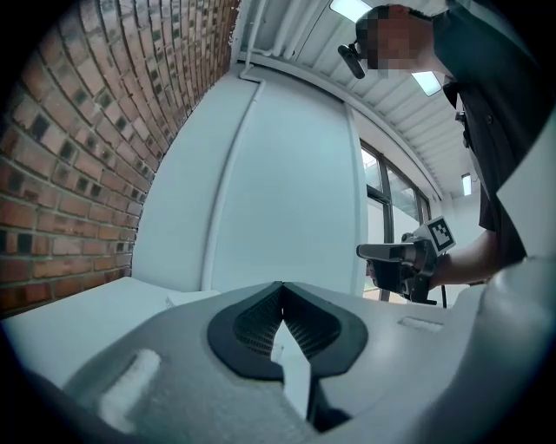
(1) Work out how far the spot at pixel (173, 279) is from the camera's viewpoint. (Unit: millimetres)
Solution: 469
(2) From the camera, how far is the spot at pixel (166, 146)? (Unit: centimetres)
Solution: 53.7
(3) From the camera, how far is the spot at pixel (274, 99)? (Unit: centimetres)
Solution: 86.4
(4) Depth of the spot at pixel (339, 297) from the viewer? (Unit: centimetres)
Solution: 7.5
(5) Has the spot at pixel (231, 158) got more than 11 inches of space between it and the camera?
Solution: Yes
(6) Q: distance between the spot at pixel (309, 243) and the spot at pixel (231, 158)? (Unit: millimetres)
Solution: 637
